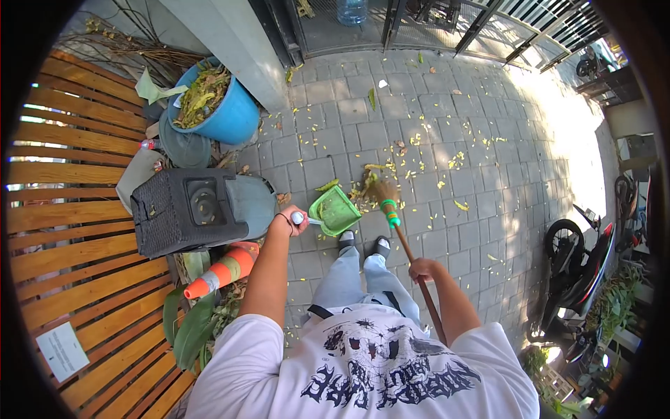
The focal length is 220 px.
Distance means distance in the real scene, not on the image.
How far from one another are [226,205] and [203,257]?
47.5 cm

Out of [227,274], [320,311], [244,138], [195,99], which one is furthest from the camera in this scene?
[244,138]

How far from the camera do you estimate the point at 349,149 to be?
1.435m

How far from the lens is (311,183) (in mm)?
1442

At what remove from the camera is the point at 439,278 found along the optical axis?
52.7 cm

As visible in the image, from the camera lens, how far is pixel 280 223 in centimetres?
57.7

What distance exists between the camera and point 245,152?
1.469m

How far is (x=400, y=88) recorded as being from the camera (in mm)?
1384

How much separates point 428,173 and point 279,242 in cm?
125.4

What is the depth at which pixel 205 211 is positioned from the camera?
3.106ft

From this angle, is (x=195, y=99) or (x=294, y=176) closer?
(x=195, y=99)

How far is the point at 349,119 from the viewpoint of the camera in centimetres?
142.3

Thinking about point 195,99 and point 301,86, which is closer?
point 195,99

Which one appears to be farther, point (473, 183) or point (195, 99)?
point (473, 183)

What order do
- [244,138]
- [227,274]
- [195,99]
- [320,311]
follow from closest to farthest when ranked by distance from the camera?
[320,311]
[195,99]
[227,274]
[244,138]

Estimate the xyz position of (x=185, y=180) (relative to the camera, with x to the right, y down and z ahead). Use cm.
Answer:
(-56.1, -12.8, 65.2)

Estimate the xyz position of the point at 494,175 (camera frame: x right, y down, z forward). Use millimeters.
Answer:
(1302, -316, 1383)

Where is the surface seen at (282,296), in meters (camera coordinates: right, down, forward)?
(-0.110, 0.169, 0.411)

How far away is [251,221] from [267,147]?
0.659m

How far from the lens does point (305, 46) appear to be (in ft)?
3.866

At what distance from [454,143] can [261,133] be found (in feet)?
4.812

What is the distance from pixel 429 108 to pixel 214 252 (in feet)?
6.685

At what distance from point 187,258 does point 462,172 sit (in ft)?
6.441
